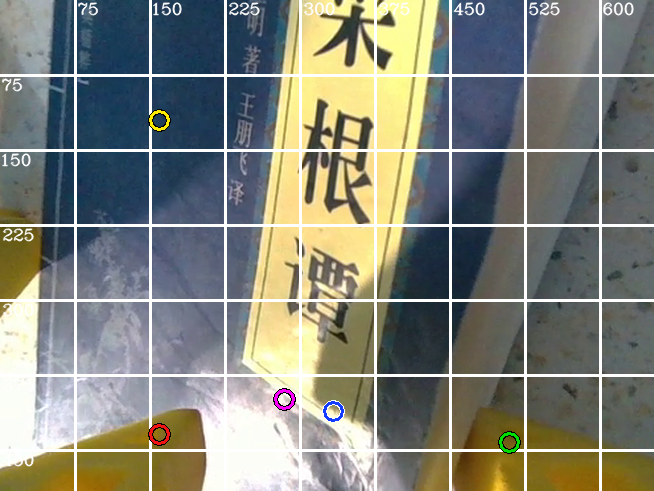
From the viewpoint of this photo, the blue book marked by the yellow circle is eleven centimetres away.
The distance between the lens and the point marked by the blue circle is nine centimetres.
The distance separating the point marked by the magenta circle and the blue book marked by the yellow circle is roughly six centimetres.
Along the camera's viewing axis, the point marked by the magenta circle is ten centimetres out.
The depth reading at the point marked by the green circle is eight centimetres.
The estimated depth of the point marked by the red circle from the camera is eight centimetres.
